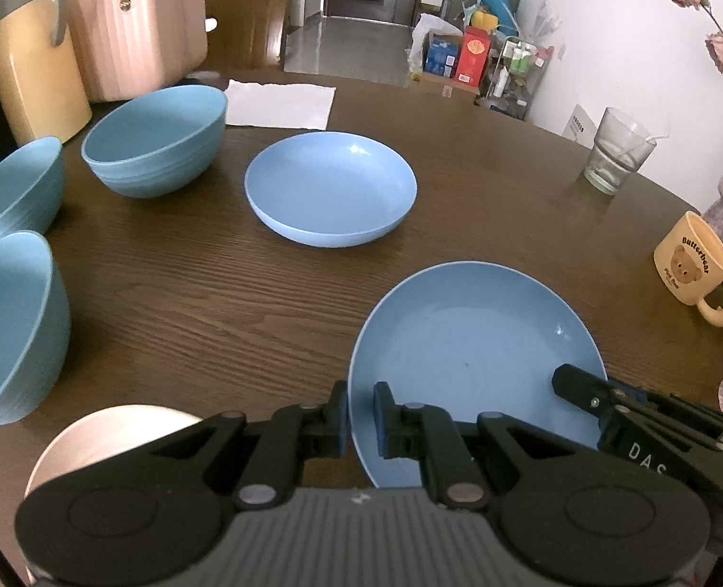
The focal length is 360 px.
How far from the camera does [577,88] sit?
111.2 cm

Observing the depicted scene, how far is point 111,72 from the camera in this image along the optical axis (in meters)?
0.36

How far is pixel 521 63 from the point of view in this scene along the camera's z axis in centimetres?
137.0

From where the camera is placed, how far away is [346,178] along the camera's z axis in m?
0.32

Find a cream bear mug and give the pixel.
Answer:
(693, 266)

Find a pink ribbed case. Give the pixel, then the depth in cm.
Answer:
[136,38], 32.2 cm

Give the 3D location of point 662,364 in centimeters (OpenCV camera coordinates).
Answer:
(30.0, 6.8, 25.4)

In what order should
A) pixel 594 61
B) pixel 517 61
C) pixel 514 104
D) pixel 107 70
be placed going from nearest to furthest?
pixel 107 70
pixel 594 61
pixel 517 61
pixel 514 104

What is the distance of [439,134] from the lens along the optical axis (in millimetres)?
413

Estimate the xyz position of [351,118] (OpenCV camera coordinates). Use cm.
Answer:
(-1.2, -22.1, 41.0)

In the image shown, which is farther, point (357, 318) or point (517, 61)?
point (517, 61)

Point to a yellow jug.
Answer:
(36,81)

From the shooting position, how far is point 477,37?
1.32 metres

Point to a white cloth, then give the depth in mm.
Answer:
(279, 104), 417 mm

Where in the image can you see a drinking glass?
(619, 150)

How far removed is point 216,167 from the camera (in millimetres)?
333

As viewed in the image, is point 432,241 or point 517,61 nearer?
point 432,241

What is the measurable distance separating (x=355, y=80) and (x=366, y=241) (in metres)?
0.37

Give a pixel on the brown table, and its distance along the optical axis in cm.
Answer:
[198,295], 24.6 cm

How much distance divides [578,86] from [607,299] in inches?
53.89

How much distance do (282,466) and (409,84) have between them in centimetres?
276.5

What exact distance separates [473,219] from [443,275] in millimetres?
163

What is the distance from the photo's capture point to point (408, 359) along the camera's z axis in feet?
0.60
